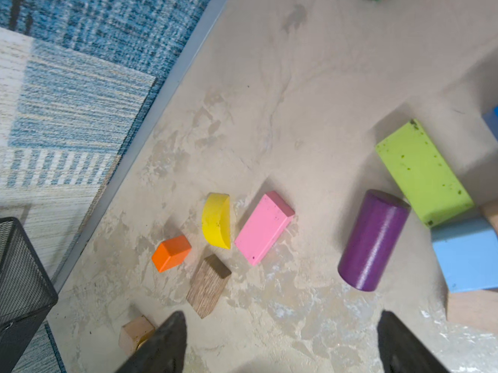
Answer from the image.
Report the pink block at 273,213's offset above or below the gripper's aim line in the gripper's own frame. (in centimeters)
2.8 centimeters down
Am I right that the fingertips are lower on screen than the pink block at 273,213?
Yes
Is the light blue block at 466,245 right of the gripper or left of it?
Right
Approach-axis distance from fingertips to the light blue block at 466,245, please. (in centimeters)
4.8 centimeters
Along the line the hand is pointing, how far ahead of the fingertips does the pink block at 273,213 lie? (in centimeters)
12.1 centimeters
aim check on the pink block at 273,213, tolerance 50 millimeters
Yes
